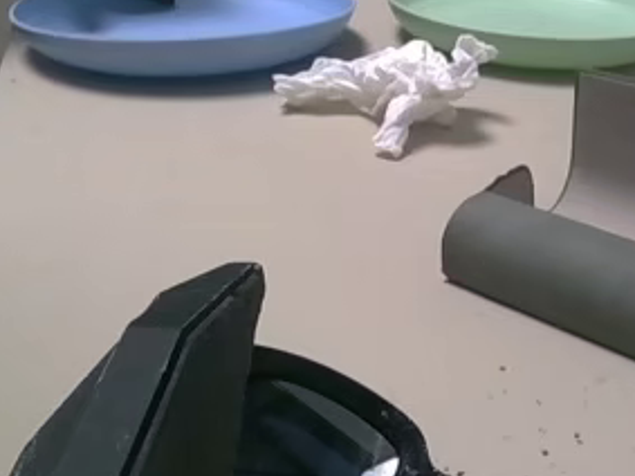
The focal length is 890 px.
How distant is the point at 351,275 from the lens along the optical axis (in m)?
0.288

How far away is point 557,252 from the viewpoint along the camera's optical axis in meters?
0.259

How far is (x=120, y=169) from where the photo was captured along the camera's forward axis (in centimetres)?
35.9

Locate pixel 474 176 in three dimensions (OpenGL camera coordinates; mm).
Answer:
(65, 26, -358)

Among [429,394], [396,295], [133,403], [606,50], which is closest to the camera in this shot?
[133,403]

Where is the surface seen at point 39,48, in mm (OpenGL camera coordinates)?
(-142, 98, -468)

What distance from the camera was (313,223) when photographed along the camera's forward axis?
1.046 ft

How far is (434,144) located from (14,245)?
0.587ft

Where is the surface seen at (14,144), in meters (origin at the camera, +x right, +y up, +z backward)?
(-0.125, 0.039, -0.381)

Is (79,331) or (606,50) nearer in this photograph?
(79,331)

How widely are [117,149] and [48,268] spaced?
0.099 metres

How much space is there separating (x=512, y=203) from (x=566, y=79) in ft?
0.738

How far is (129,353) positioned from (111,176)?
0.260m

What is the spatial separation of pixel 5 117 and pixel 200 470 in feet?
1.114

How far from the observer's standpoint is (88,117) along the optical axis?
0.409 meters

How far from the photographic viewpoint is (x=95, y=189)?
34.2 cm

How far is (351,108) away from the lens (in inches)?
16.86

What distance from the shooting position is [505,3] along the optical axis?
587mm

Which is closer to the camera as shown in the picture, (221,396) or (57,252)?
(221,396)

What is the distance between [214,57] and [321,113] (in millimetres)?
65

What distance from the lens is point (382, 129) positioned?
380mm

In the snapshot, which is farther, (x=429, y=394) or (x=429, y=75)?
(x=429, y=75)

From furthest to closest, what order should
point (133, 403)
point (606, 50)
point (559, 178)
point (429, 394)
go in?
point (606, 50)
point (559, 178)
point (429, 394)
point (133, 403)
